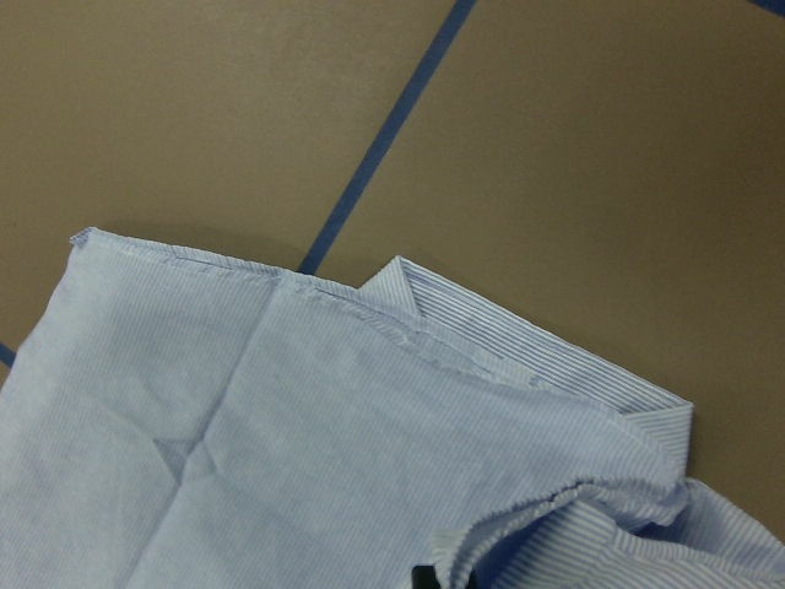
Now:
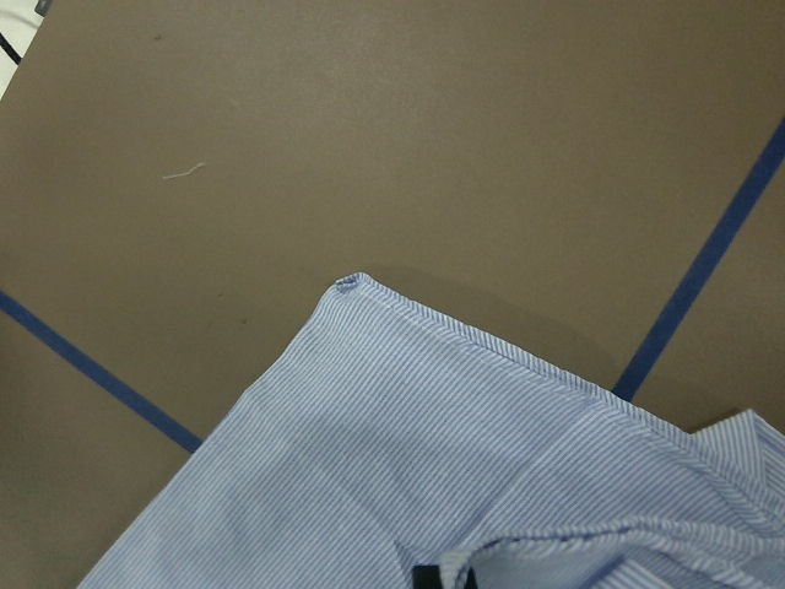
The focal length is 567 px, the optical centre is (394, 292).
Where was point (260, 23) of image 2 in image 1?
out of view
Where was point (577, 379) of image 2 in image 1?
[261, 266]
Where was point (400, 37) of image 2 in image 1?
out of view
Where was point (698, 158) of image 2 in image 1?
[369, 81]
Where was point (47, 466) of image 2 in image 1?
out of view
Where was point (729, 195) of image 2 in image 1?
[391, 112]
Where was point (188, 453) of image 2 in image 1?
out of view
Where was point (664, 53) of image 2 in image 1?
out of view
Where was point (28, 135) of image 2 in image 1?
out of view
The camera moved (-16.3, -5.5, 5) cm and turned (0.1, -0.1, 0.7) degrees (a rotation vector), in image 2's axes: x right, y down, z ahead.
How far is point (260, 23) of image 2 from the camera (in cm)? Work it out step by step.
In image 1: out of view, so can't triangulate
Depth by eye ~ 32.5 cm
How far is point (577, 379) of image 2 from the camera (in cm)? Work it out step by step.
In image 1: (261, 266)
Lens distortion: small
Without the rotation = (261, 266) rotated by (-0.1, 0.1, -0.7) degrees = (262, 269)
Disparity in x = 262 - 577 = -315 px
Pixels from centre = 262 - 394 = -132 px
Depth = (focal length * move right - pixels from centre * move ahead) / disparity = (567 * (-16.3) - (-132) * 5) / (-315) = (-9242.1 - (-660)) / (-315) = -8582.1 / (-315) = 27.2 cm
